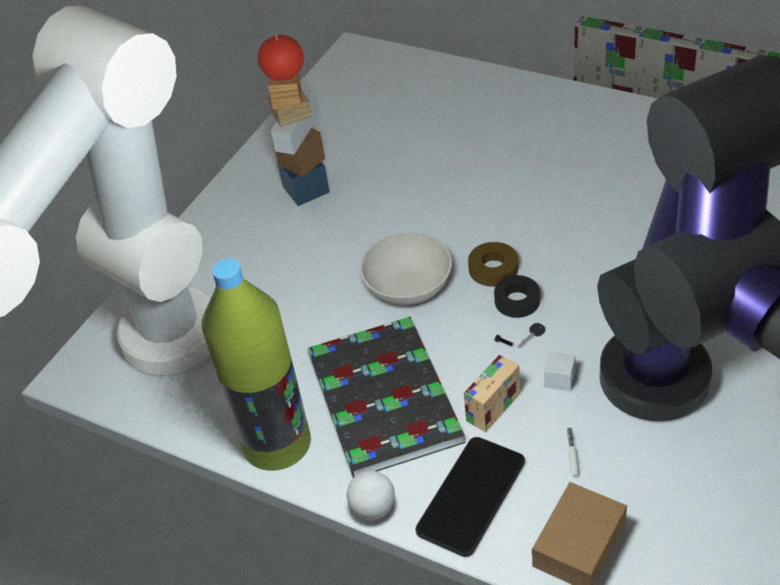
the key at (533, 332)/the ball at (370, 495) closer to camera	ball
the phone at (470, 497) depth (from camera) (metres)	1.3
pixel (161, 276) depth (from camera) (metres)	1.4
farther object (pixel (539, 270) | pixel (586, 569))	pixel (539, 270)
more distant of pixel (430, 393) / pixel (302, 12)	pixel (302, 12)
